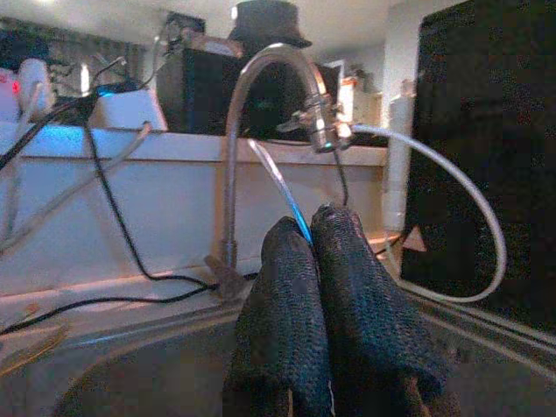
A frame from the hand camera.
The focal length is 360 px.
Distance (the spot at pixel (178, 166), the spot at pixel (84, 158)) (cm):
11.2
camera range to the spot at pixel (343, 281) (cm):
6.8
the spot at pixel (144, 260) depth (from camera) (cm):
47.0
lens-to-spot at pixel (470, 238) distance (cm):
49.8
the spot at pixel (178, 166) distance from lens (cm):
47.7
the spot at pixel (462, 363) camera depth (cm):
45.1
